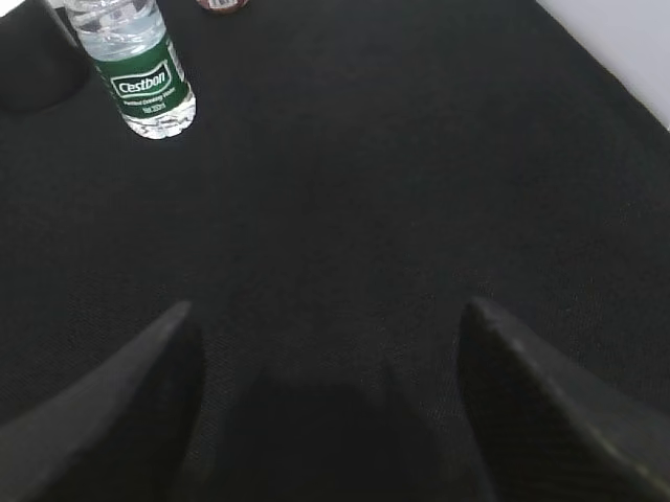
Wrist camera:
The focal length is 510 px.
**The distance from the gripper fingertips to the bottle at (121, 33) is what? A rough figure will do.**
About 30 centimeters.

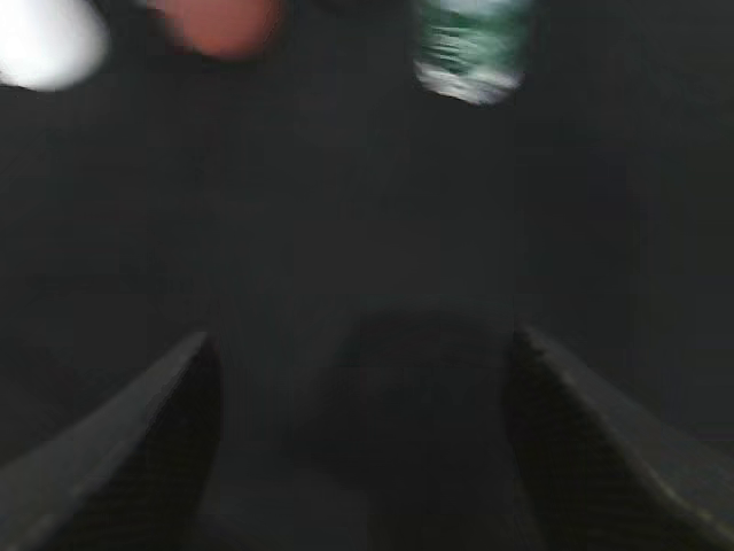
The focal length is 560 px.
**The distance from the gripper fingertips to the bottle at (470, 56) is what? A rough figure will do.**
About 31 centimeters.

